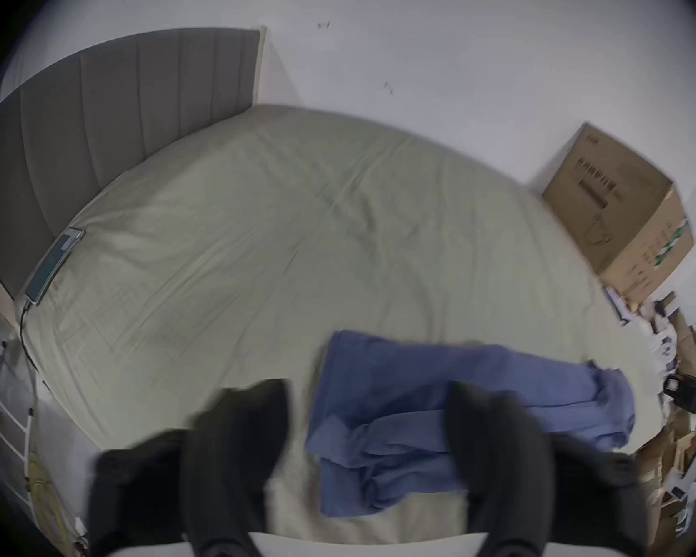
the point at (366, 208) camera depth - 40 centimeters
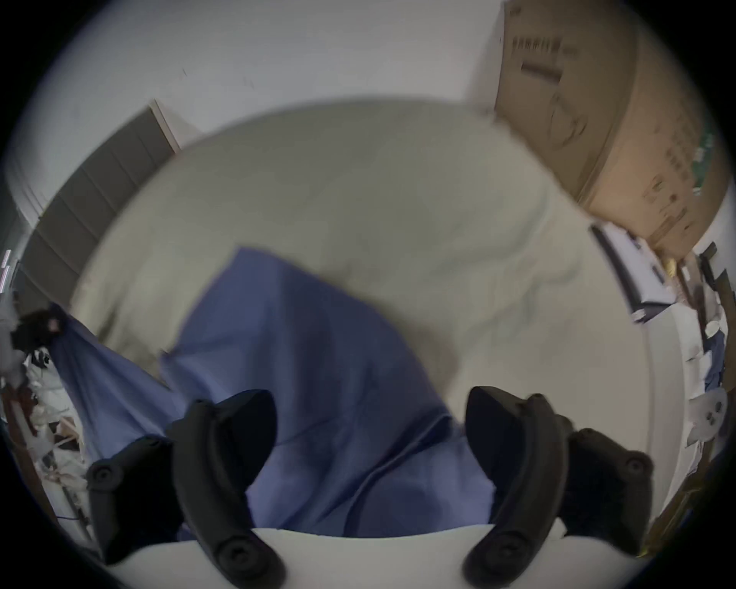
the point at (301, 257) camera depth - 19 centimeters
